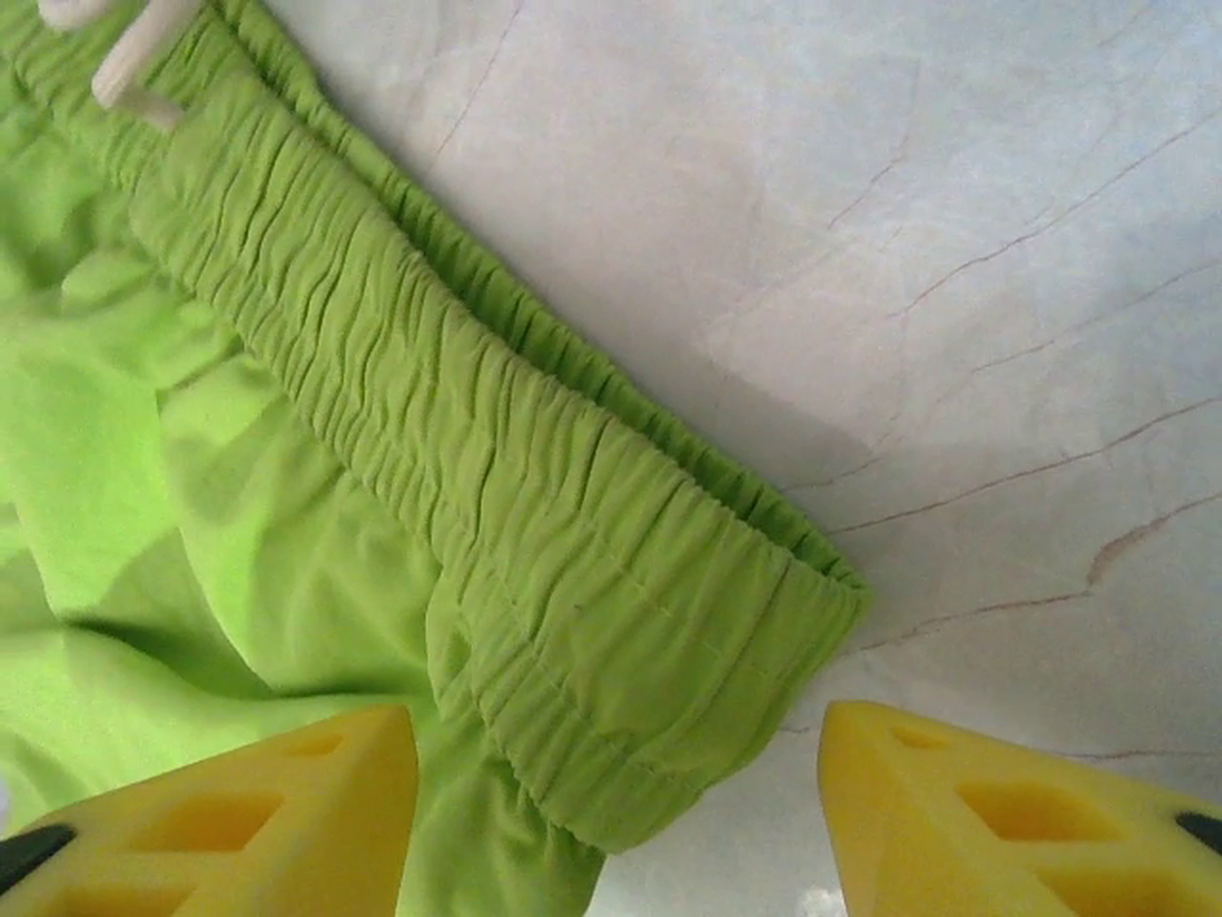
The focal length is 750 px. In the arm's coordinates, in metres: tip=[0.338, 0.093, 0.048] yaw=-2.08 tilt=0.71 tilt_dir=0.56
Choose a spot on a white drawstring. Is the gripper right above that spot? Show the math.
White drawstring: at (138, 56)
Where the gripper would land: (702, 682)
Gap right in the image ≈ -0.120 m
Gap up in the image ≈ 0.109 m
Image right, in the arm's axes = (cos(yaw), sin(yaw)) = (cos(-2.08), sin(-2.08)) = (-0.487, -0.873)
Image up, in the arm's axes = (-sin(yaw), cos(yaw)) = (0.873, -0.487)
Move = gap right * image right + gap up * image up = -0.120 * (-0.487, -0.873) + 0.109 * (0.873, -0.487) = (0.154, 0.052) m
Goal = tip + move = (0.338, 0.093) + (0.154, 0.052) = (0.492, 0.145) m
Distance to move = sqrt(0.154^2 + 0.052^2) = 0.163 m
Lined up (within 0.02 m)? 0.163 >= 0.02, so no
